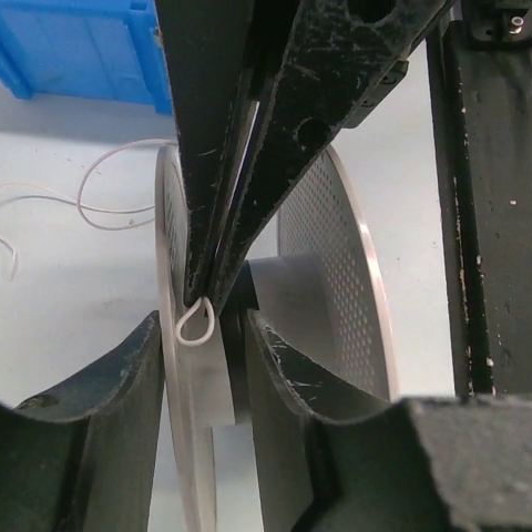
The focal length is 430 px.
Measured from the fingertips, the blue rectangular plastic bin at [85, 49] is 28.0 cm away.
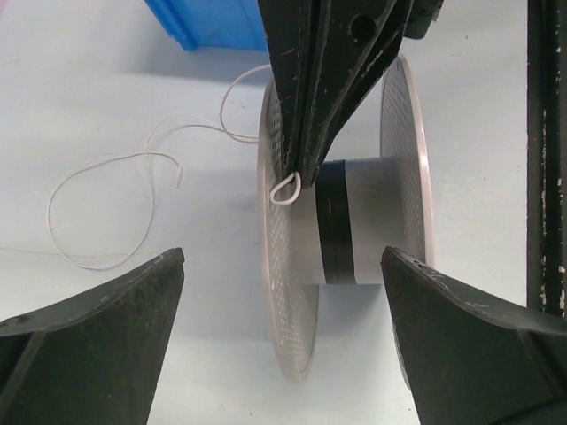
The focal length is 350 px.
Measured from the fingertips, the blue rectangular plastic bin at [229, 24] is 31.8 cm away.
